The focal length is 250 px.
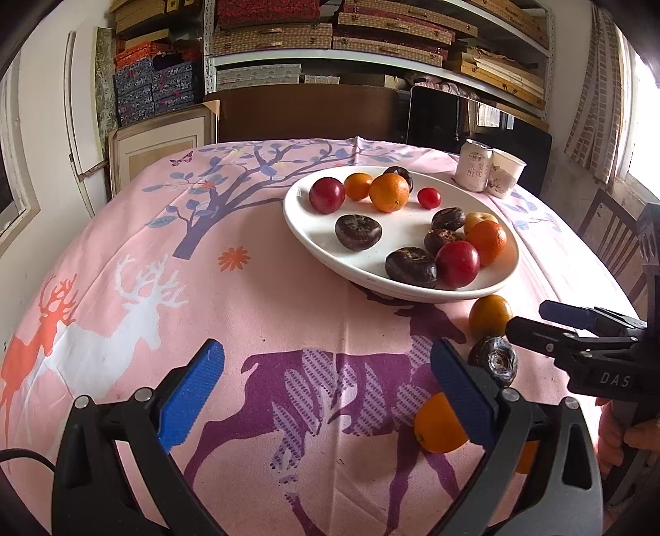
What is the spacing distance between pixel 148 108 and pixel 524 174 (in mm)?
2098

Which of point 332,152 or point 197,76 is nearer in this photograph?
point 332,152

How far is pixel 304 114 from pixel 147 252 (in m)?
1.015

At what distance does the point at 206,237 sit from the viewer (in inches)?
9.92

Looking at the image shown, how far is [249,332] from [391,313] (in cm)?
10.8

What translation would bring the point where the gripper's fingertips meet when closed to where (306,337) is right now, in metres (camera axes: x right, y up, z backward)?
(-0.014, -0.011, -0.041)

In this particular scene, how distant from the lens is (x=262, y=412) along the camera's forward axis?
130 millimetres

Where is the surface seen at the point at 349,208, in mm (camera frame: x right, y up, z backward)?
(27, 74, -293)

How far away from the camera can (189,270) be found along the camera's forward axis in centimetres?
21.4

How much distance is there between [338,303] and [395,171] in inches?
8.48

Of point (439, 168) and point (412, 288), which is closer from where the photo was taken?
point (412, 288)

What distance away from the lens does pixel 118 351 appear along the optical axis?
0.140 m

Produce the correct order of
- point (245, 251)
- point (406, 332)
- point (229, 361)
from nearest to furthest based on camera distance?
point (229, 361) < point (406, 332) < point (245, 251)

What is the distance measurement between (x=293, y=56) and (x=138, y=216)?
1.019m

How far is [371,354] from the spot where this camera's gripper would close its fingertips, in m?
0.051

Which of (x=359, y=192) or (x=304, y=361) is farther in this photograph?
(x=359, y=192)

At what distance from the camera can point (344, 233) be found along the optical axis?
21.9 centimetres

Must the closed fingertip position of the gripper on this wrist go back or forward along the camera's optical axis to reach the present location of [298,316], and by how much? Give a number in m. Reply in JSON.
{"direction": "forward", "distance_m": 0.055}

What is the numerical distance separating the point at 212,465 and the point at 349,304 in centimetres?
15.1

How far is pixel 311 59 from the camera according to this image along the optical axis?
91.1 centimetres

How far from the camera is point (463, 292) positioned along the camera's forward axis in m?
0.155

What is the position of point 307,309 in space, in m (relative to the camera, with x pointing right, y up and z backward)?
(-0.014, -0.029, -0.190)

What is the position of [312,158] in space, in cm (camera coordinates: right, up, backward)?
(-2.6, 21.1, -44.5)

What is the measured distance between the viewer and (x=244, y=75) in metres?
0.864

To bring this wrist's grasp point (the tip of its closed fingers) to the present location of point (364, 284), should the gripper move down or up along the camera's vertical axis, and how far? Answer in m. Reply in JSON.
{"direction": "up", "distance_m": 0.026}

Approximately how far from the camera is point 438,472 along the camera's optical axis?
10.2 cm

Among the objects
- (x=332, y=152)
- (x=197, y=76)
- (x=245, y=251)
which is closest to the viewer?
(x=245, y=251)
